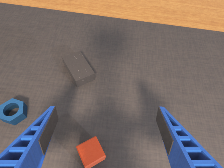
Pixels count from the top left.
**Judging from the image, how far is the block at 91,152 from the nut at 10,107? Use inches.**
Close to 5.7 in.

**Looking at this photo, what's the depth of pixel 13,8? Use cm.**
38.1 cm from the camera.

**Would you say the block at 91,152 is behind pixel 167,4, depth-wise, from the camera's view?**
no

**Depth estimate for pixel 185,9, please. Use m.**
Roughly 1.935 m from the viewpoint.

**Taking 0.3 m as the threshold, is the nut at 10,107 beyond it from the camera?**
no

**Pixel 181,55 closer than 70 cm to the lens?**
yes

